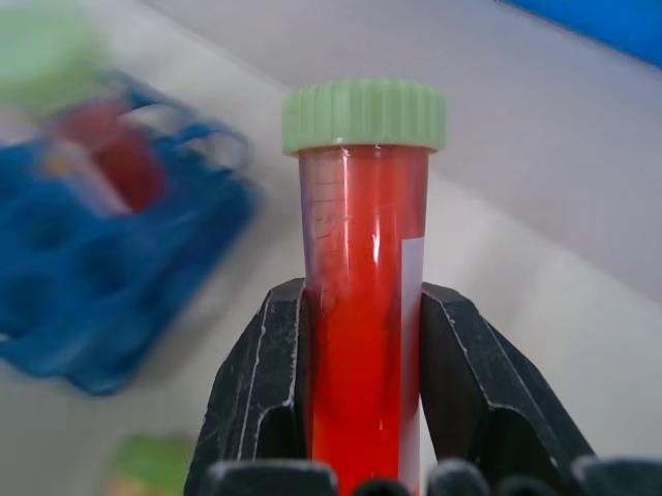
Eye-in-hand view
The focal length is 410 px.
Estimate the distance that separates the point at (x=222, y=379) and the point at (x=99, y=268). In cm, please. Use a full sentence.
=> Taking depth into account, the point at (x=222, y=379) and the point at (x=99, y=268) are 13.4 centimeters apart.
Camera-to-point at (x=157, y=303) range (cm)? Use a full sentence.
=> The distance from the camera to the point at (x=157, y=303) is 19.0 centimeters.
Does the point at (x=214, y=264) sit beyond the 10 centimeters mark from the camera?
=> yes
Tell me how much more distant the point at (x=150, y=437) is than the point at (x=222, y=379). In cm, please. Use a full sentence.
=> The extra depth of the point at (x=150, y=437) over the point at (x=222, y=379) is 11.0 centimeters.
